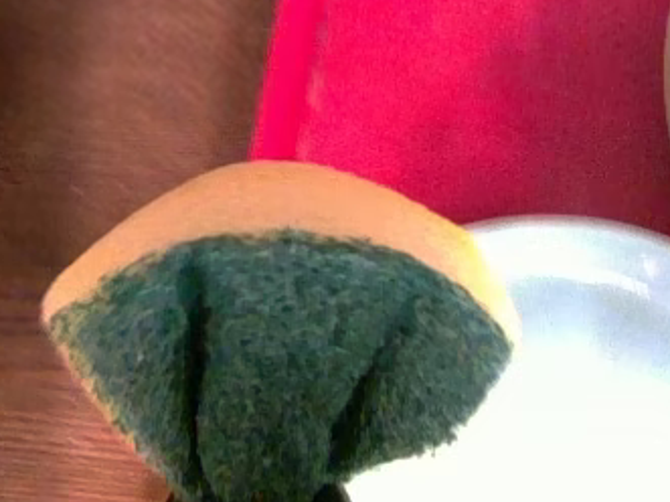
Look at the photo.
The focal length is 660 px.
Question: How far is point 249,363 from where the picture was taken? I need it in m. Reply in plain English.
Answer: Measured from the camera, point 249,363 is 0.071 meters away.

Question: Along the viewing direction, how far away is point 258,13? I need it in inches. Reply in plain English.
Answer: Point 258,13 has a depth from the camera of 8.1 inches.

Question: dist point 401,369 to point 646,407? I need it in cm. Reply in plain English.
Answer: The distance of point 401,369 from point 646,407 is about 15.8 centimeters.

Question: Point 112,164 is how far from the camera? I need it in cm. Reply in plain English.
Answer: From the lens, point 112,164 is about 19.3 centimeters away.

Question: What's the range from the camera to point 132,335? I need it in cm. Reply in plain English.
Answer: Point 132,335 appears at a camera distance of 6.9 centimeters.

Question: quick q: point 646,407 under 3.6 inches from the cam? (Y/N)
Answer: N

